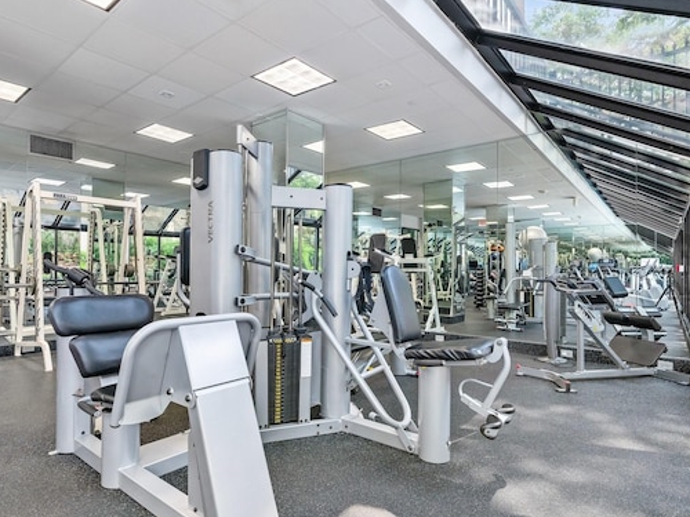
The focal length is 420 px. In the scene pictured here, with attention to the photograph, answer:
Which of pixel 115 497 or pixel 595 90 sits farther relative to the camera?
pixel 595 90

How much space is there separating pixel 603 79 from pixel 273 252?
372 cm

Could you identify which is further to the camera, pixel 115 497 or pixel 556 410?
pixel 556 410

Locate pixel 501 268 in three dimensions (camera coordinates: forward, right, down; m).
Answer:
(8.05, 2.91, 0.19)

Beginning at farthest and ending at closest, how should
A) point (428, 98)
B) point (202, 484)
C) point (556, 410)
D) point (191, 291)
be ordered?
point (428, 98) > point (556, 410) > point (191, 291) > point (202, 484)

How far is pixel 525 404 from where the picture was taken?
3.48 meters

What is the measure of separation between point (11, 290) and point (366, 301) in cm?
479

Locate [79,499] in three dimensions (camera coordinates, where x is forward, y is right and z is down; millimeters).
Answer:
(1903, -1239, 1126)

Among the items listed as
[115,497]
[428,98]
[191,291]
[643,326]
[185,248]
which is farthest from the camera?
[428,98]

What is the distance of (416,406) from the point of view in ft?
11.2

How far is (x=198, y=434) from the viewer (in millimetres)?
1357

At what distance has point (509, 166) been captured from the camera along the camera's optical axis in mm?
7488

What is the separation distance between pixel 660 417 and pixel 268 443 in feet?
9.45

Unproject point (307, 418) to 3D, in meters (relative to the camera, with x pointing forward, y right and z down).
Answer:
(2.73, -0.25, 1.04)

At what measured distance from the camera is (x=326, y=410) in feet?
9.39

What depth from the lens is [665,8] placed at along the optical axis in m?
2.88

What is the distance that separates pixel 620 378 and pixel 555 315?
3.13 ft

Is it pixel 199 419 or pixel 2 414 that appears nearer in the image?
pixel 199 419

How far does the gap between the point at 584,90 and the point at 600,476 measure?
3.83m

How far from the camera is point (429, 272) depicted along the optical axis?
605 cm

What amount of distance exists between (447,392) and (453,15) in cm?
346

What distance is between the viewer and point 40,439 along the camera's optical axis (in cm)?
260

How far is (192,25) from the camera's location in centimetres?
363
